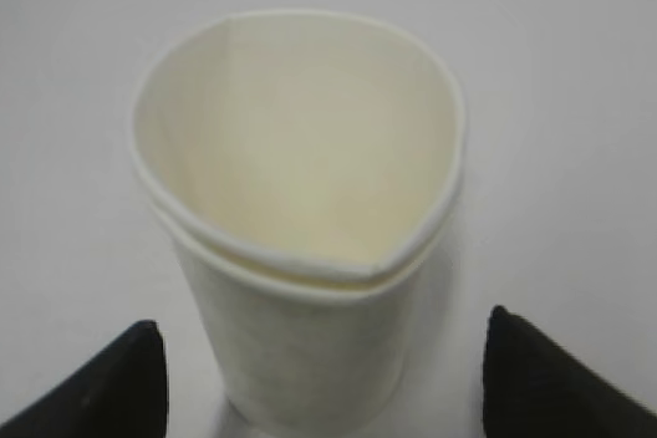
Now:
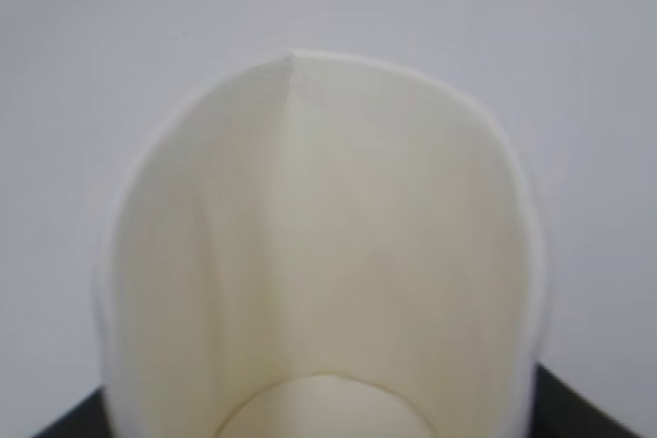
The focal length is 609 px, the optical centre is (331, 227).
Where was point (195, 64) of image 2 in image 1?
[208, 6]
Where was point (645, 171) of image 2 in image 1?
[587, 97]
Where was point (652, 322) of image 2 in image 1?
[578, 207]
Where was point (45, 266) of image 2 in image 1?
[96, 167]
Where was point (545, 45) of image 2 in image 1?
out of view
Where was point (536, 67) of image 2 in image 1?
[505, 13]
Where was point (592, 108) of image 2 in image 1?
[549, 47]
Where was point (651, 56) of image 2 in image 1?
[603, 4]
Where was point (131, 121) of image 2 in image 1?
[156, 54]
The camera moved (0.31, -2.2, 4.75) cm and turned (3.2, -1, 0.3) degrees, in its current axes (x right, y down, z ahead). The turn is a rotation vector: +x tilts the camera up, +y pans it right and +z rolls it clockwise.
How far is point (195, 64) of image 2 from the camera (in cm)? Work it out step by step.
In image 1: (208, 6)
Lens distortion: small
With the camera's turn undone = (208, 6) rotated by (-3.2, 1, -0.3) degrees = (220, 45)
Parallax in x = 220 - 195 = 25 px
Pixels from centre = 220 - 331 = -111 px
Depth = (focal length * move right - pixels from centre * move ahead) / parallax = (609 * 0.31 - (-111) * 4.75) / 25 = (188.79 - (-527.25)) / 25 = 716.04 / 25 = 28.6 cm
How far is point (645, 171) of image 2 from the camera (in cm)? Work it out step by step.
In image 1: (587, 97)
Lens distortion: small
With the camera's turn undone = (587, 97) rotated by (-3.2, 1, -0.3) degrees = (596, 130)
Parallax in x = 596 - 645 = -49 px
Pixels from centre = 596 - 331 = 265 px
Depth = (focal length * move right - pixels from centre * move ahead) / parallax = (609 * 0.31 - 265 * 4.75) / (-49) = (188.79 - 1258.75) / (-49) = -1069.96 / (-49) = 21.8 cm
